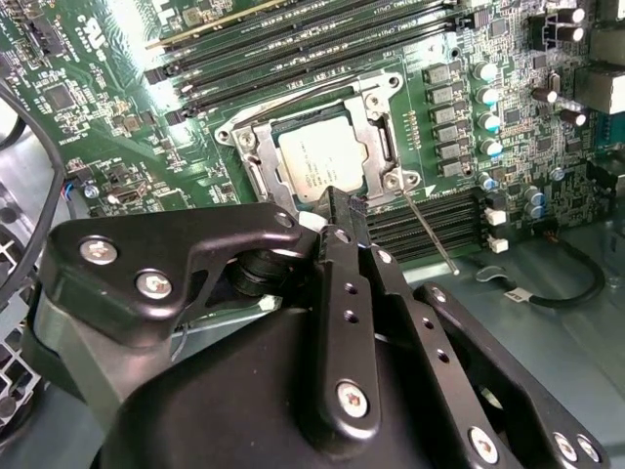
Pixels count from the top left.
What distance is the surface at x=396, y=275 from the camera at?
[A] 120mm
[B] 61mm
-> [A]
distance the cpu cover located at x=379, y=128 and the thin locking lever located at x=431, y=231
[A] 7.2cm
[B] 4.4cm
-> [A]
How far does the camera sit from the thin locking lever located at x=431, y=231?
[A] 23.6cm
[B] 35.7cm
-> [A]
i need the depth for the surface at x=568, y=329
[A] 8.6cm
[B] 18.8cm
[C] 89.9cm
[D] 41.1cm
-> [B]
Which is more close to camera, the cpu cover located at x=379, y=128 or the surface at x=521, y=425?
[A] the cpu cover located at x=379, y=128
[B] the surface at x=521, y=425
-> [B]
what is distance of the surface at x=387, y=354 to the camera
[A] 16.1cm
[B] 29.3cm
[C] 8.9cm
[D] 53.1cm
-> [C]
